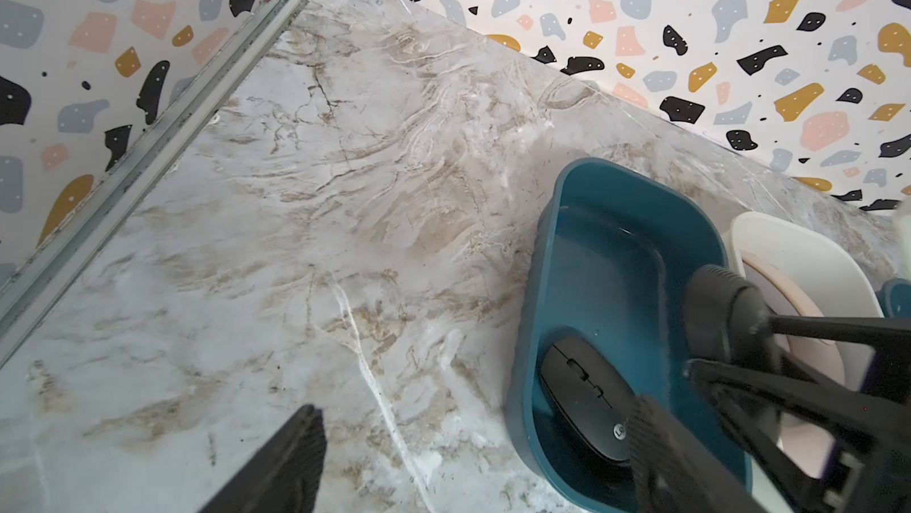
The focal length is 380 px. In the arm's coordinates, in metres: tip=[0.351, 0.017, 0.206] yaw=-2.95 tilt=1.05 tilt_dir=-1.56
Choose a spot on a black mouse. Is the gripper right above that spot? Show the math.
Black mouse: pixel (587, 390)
Going straight down, the gripper lands at: (385, 444)
Gap right in the picture ≈ 0.138 m
Gap up in the picture ≈ 0.031 m
Picture right, in the arm's axes = (cos(yaw), sin(yaw)) = (cos(-2.95), sin(-2.95)) = (-0.982, -0.190)
Picture up, in the arm's axes = (-sin(yaw), cos(yaw)) = (0.190, -0.982)
Move = gap right · picture right + gap up · picture up = 0.138 · (-0.982, -0.190) + 0.031 · (0.190, -0.982) = (-0.130, -0.057) m
Target = tip + move = (0.351, 0.017) + (-0.130, -0.057) = (0.221, -0.040) m
Length of the move = √((-0.130)² + (-0.057)²) = 0.142 m
Lined up (within 0.02 m)? 0.142 ≥ 0.02, so no
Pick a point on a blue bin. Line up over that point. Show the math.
Blue bin: pixel (625, 239)
Going straight down, the gripper lands at: (385, 444)
Gap right in the picture ≈ 0.218 m
Gap up in the picture ≈ 0.167 m
Picture right, in the arm's axes = (cos(yaw), sin(yaw)) = (cos(-2.95), sin(-2.95)) = (-0.982, -0.190)
Picture up, in the arm's axes = (-sin(yaw), cos(yaw)) = (0.190, -0.982)
Move = gap right · picture right + gap up · picture up = 0.218 · (-0.982, -0.190) + 0.167 · (0.190, -0.982) = (-0.182, -0.205) m
Target = tip + move = (0.351, 0.017) + (-0.182, -0.205) = (0.169, -0.188) m
Length of the move = √((-0.182)² + (-0.205)²) = 0.274 m
Lined up to begin with (within 0.02 m)? 0.274 ≥ 0.02, so no
